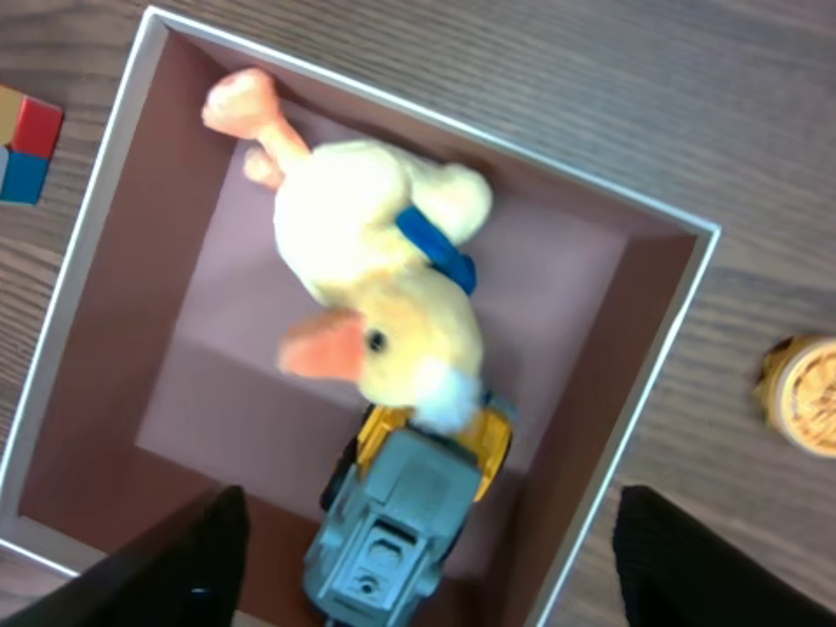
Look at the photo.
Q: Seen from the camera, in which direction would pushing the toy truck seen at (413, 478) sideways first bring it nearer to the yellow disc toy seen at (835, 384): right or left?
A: right
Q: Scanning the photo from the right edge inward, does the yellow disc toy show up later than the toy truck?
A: no
